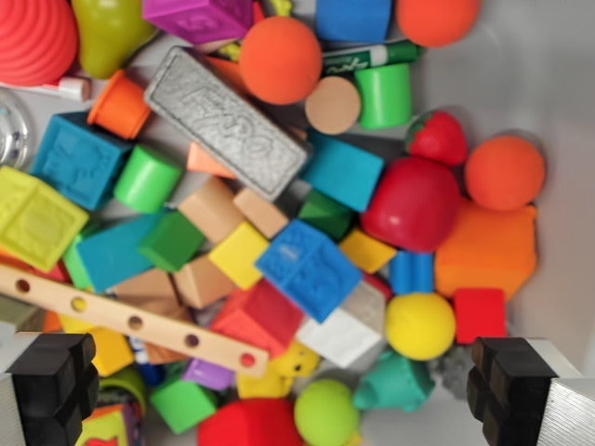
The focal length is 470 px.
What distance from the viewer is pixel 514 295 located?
0.433 meters

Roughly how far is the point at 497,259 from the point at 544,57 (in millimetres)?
172

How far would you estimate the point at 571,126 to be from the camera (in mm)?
365

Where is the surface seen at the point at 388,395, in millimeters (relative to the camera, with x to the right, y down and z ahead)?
(76, 155, 430)

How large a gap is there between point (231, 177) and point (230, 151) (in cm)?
4.5

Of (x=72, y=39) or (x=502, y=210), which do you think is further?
(x=502, y=210)

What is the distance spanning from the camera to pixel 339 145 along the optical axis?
0.379 meters

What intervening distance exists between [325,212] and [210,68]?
5.61 inches

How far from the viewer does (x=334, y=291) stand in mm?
367

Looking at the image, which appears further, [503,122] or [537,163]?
[503,122]

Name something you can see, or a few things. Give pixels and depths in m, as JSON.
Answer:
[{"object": "bin", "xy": [558, 121], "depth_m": 0.382}]

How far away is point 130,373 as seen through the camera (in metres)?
0.454

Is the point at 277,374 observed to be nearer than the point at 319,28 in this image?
No

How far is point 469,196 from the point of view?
1.377 feet

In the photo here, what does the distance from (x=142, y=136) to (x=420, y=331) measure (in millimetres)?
289

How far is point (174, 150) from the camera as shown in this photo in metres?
0.409

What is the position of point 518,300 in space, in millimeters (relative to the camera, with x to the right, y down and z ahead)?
(192, 68, 426)

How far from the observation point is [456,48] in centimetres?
39.4
